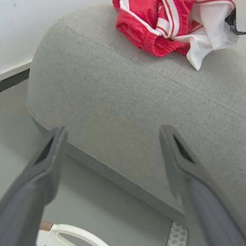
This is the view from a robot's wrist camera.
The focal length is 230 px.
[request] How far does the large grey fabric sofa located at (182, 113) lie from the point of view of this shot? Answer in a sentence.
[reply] The large grey fabric sofa located at (182, 113) sits about 0.370 metres away.
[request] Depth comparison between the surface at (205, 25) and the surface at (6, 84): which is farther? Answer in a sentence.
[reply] The more distant is the surface at (6, 84).
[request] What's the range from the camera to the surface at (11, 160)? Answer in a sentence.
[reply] Its depth is about 0.532 metres.
